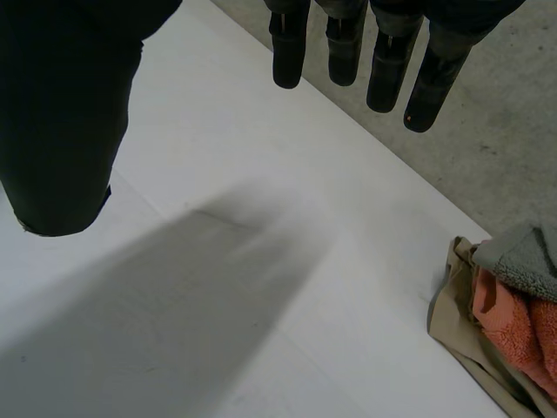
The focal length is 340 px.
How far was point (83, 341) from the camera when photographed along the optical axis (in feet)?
0.466

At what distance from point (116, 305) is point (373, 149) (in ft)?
1.726

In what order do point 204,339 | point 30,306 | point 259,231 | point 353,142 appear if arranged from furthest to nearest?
point 353,142
point 259,231
point 204,339
point 30,306

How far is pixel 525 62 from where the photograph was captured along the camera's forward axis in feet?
1.755

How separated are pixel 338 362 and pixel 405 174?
0.456m

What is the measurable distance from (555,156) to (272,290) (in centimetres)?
58.5

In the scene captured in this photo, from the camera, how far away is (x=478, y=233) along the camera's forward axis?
1.945 ft

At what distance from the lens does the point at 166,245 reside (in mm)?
202

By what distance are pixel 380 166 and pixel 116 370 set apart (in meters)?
0.483

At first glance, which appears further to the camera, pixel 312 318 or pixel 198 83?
pixel 198 83

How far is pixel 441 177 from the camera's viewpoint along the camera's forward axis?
25.36 inches

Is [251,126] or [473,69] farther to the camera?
[473,69]

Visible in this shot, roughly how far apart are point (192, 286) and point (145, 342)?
0.042 m

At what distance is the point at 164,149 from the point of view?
26.8cm

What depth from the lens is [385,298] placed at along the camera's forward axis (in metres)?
0.288

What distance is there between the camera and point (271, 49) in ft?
2.325

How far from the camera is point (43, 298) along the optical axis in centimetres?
14.6

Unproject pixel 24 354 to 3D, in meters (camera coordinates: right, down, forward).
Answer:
(-0.095, 0.056, 0.128)

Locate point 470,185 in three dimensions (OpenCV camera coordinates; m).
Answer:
(0.358, -0.037, 0.627)

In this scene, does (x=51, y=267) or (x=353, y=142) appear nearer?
(x=51, y=267)

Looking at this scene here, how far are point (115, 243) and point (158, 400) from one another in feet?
0.272

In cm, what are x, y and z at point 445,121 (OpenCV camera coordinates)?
(30.4, -15.2, 61.1)

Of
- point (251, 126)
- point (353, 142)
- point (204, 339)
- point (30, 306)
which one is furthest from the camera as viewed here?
point (353, 142)
